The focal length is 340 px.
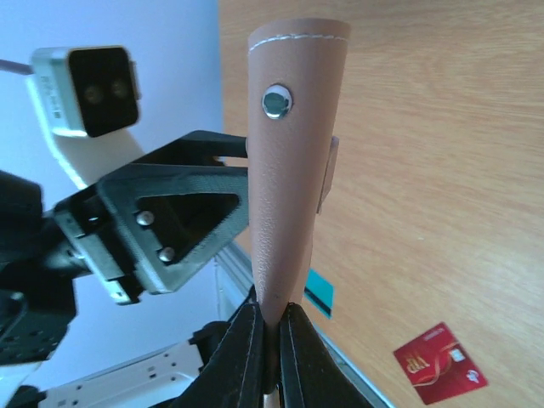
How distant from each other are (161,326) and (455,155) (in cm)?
77.1

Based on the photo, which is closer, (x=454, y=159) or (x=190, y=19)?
(x=454, y=159)

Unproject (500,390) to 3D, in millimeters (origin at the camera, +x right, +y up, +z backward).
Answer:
(176, -144, -252)

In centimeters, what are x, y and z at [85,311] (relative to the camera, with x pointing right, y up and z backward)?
(-39.2, -23.4, -70.5)

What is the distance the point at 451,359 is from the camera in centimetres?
28.4

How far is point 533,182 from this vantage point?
208 millimetres

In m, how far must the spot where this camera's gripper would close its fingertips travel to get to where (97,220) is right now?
0.113

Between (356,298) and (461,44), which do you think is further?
(356,298)

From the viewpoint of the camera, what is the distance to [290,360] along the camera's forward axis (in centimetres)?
6.5

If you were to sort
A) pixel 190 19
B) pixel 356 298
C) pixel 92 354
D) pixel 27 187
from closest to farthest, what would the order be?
1. pixel 27 187
2. pixel 356 298
3. pixel 190 19
4. pixel 92 354

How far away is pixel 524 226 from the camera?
0.217m

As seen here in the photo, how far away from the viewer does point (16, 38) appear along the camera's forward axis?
513 mm

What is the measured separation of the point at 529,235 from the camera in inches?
8.47

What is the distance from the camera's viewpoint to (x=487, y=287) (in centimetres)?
24.6

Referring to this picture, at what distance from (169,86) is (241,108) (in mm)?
186

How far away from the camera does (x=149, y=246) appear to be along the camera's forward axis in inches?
6.30

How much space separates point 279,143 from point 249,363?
0.044 metres

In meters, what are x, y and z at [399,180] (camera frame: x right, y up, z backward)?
(0.117, 0.019, -0.299)

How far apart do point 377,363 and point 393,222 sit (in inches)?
6.73

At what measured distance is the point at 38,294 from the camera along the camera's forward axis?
22.7 centimetres

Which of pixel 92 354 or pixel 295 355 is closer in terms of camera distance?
pixel 295 355

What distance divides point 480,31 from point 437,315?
0.225 m

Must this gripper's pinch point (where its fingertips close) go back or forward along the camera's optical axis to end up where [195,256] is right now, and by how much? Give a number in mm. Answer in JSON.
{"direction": "forward", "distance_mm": 66}

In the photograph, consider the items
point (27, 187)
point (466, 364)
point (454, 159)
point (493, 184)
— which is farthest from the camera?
point (466, 364)

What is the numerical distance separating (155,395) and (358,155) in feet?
1.307

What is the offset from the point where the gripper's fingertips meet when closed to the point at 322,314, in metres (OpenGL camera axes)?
(0.072, -0.119, -0.359)

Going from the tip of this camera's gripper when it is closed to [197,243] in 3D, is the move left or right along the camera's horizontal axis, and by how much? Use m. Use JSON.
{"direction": "left", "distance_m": 0.035}
